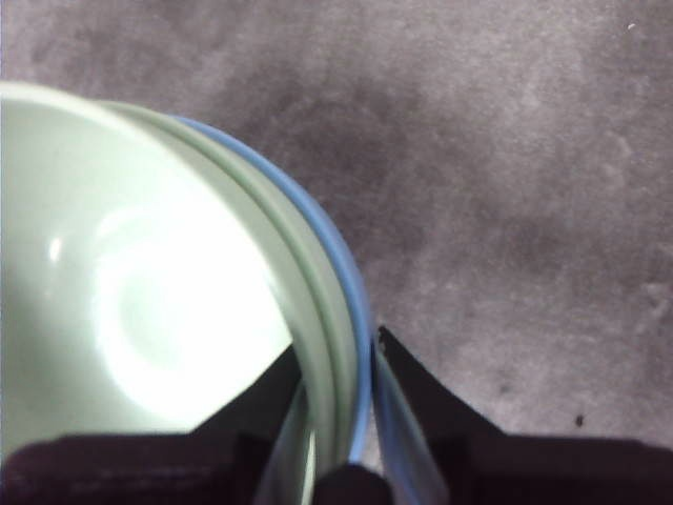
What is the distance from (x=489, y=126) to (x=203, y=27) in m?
0.13

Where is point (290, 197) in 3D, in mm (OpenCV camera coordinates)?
(-14, -14, 120)

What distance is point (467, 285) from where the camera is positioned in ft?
0.54

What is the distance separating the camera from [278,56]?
0.19m

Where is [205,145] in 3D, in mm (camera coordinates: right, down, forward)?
(-32, -24, 109)

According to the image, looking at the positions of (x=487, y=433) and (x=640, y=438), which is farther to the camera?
(x=640, y=438)

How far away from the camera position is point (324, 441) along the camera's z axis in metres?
0.10

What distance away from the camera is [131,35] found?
0.21 m

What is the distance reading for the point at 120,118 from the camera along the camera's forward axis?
99 mm

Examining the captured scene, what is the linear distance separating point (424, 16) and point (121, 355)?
0.525 ft

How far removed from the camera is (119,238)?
15.5 centimetres

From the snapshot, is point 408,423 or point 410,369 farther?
point 410,369

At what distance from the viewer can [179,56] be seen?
8.05 inches

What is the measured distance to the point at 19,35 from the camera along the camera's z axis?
236 mm

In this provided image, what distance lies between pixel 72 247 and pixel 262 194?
0.09 m

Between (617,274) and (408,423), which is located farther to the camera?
(617,274)

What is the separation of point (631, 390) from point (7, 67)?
0.30 meters
